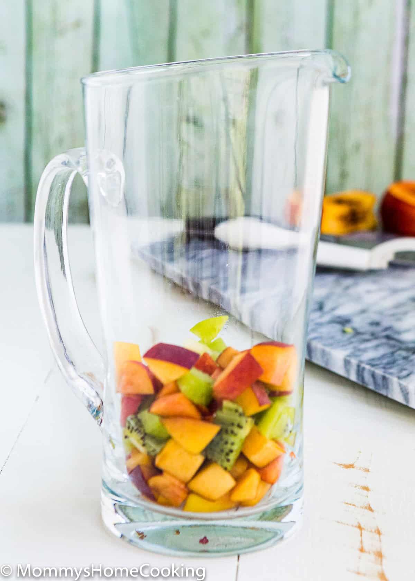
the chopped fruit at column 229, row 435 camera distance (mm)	484
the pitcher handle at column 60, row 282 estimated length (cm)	15
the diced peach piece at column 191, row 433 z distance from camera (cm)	48
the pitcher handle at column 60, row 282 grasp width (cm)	2
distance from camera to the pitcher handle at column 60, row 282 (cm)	56
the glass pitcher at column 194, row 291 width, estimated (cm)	14
